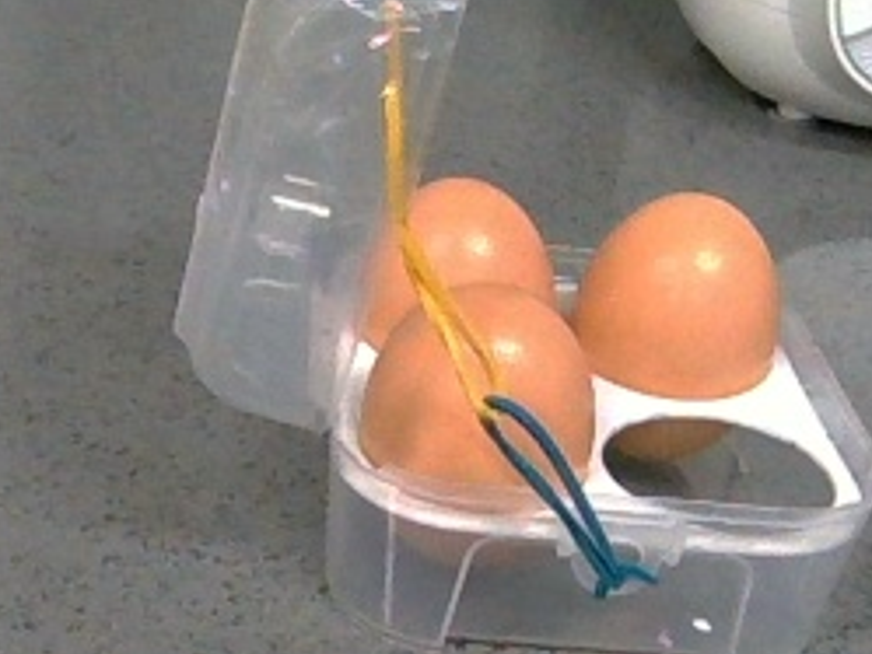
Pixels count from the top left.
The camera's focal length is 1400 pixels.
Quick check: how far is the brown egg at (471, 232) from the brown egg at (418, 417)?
approximately 2.0 inches
